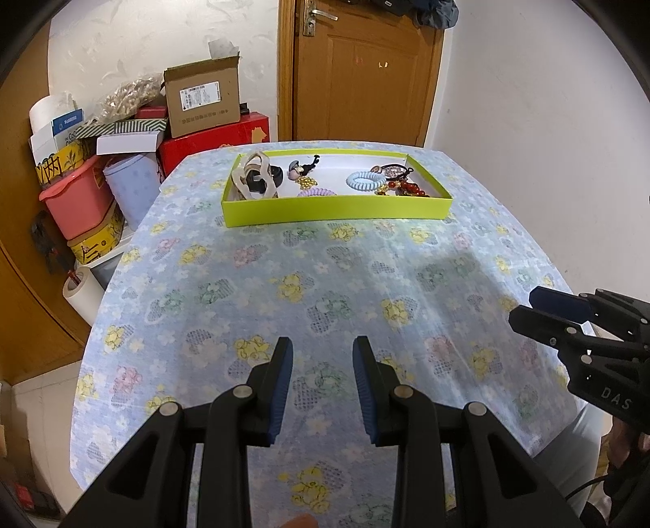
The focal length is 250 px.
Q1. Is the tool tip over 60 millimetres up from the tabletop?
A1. no

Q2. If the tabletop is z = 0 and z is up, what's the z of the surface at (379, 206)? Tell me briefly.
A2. Its height is 18 millimetres.

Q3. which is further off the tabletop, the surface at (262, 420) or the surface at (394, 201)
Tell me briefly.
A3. The surface at (262, 420) is higher.

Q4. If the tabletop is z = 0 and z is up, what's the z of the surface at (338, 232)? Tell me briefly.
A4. Its height is 0 millimetres.

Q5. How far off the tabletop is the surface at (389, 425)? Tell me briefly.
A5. Its height is 85 millimetres.

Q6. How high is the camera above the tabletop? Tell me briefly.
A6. It's 165 millimetres up.

